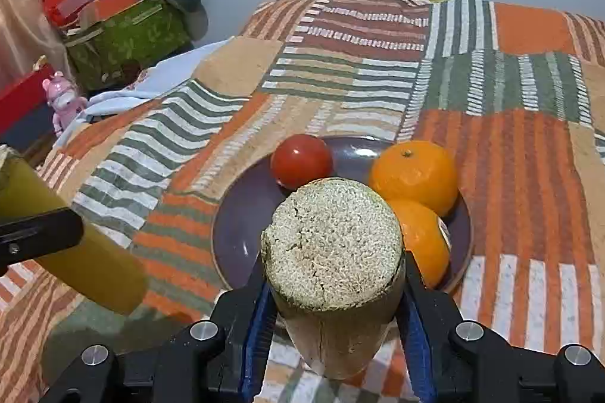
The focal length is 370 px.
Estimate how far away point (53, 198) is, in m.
0.141
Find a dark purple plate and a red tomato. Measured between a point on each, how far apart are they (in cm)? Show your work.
Dark purple plate: pixel (248, 203), depth ≈ 29.8 cm
Red tomato: pixel (301, 161), depth ≈ 28.9 cm
Offset in the image plane ≈ 5.7 cm
Depth offset = 29.8 - 28.9 = 0.9 cm
Straight-line distance = √(offset in the image plane² + depth offset²) = √(5.7² + 0.9²) = 5.8 cm
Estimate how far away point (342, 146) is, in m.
0.335
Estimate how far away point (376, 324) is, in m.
0.088
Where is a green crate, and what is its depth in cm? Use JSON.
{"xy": [142, 34], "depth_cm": 134.1}
